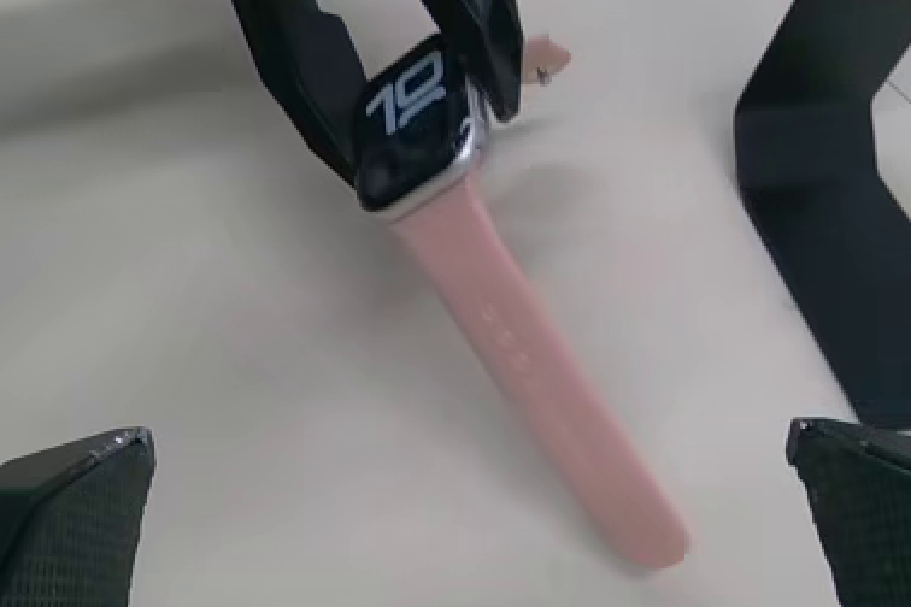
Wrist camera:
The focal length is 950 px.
Question: Could you estimate how far the pale pink strap @ (449, 234) is from the camera in cm? No need to be exact. Return JSON.
Answer: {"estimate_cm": 19}

